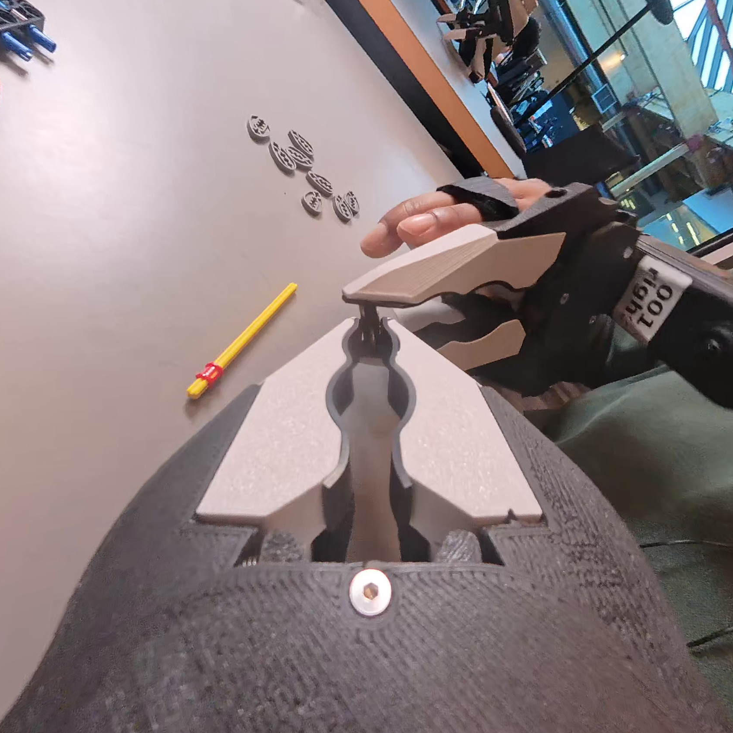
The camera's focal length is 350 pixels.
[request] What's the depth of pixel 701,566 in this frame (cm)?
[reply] about 17.8 centimeters
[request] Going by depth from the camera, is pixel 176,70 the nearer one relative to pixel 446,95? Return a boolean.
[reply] true
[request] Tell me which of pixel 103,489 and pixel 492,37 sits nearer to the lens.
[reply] pixel 103,489
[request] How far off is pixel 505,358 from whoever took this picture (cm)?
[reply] about 19.3 centimeters
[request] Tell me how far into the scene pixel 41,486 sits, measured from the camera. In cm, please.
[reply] about 9.7 centimeters
